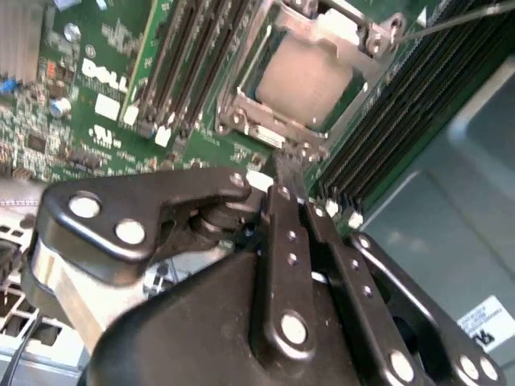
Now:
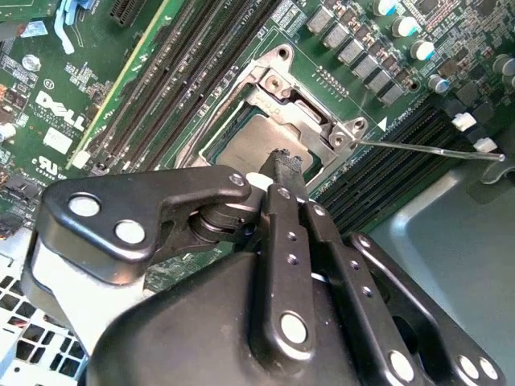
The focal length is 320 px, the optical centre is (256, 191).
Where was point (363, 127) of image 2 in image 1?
[401, 25]
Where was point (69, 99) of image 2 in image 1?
[110, 61]
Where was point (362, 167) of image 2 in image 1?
[407, 72]
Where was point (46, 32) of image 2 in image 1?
[80, 1]
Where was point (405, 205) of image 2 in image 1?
[461, 106]
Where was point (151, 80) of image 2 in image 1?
[180, 23]
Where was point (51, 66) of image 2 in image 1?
[89, 31]
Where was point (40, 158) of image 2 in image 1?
[95, 127]
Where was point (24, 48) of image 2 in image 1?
[64, 19]
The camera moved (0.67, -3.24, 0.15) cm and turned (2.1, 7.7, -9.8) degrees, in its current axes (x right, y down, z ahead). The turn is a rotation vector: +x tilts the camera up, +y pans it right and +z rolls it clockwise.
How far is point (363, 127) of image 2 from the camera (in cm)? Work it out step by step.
In image 1: (401, 25)
Lens distortion: small
Corrected for the turn = (401, 25) rotated by (-2.1, -7.7, 9.8) degrees = (373, 69)
Shift in y = 69 - 127 = -58 px
Pixels from centre = 69 - 191 = -122 px
Depth = (focal length * move down - pixels from centre * move ahead) / shift = (320 * (-3.24) - (-122) * 0.15) / (-58) = (-1036.8 - (-18.3)) / (-58) = -1018.5 / (-58) = 17.6 cm
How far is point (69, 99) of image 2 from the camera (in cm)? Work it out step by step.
In image 1: (110, 61)
Lens distortion: small
Corrected for the turn = (110, 61) rotated by (-2.1, -7.7, 9.8) degrees = (83, 38)
Shift in y = 38 - 99 = -61 px
Pixels from centre = 38 - 191 = -153 px
Depth = (focal length * move down - pixels from centre * move ahead) / shift = (320 * (-3.24) - (-153) * 0.15) / (-61) = (-1036.8 - (-22.95)) / (-61) = -1013.85 / (-61) = 16.6 cm
